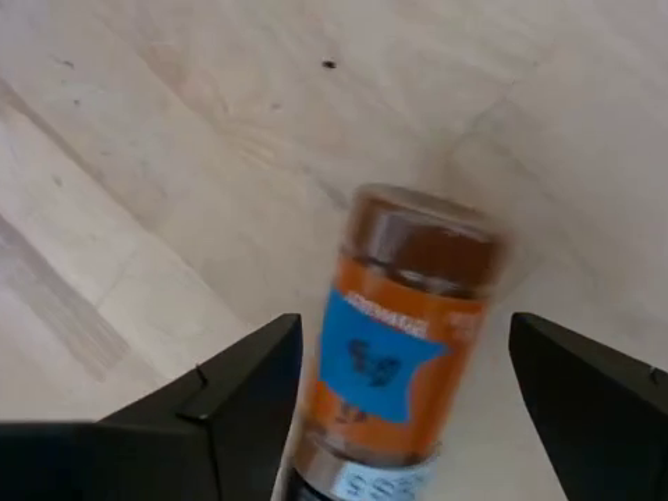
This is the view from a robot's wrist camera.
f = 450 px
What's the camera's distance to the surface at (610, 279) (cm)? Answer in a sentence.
The camera is 13 cm from the surface at (610, 279).

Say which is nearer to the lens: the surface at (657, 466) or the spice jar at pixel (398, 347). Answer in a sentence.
I'd say the surface at (657, 466).

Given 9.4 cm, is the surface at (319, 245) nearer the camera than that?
no

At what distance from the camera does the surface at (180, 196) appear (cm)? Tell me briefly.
17 cm from the camera.

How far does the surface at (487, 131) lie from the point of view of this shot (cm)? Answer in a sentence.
That's 13 cm.

